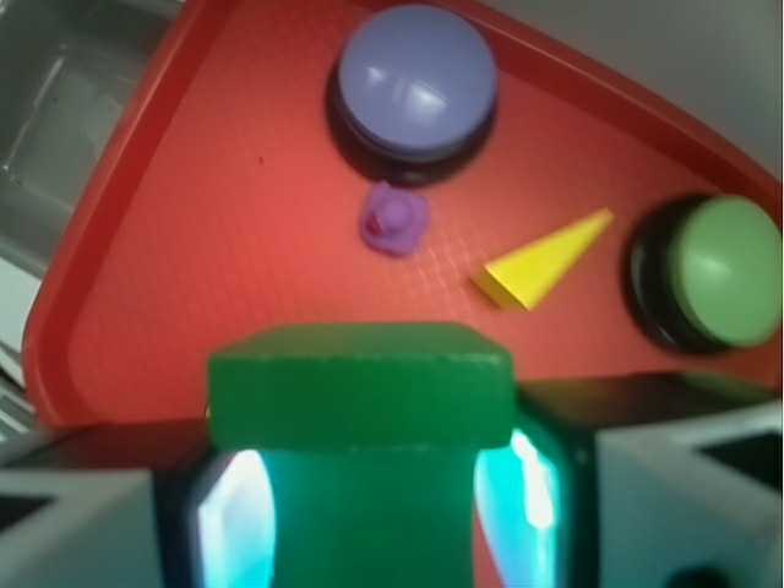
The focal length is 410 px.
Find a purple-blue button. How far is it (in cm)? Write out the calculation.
Position in the image: (418, 76)
Edges: (361, 25), (470, 134)
Span in the image = √((470 − 361)² + (134 − 25)²) = 154 px
Actual span ≈ 7.0 cm
Distance = focal length × actual span / span in the image = 410 × 7.0 / 154 = 18.6 cm
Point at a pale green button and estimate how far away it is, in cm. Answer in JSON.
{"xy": [725, 251], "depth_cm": 17.2}
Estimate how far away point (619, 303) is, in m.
0.203
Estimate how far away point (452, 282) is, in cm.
20.4
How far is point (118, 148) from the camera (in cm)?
19.4
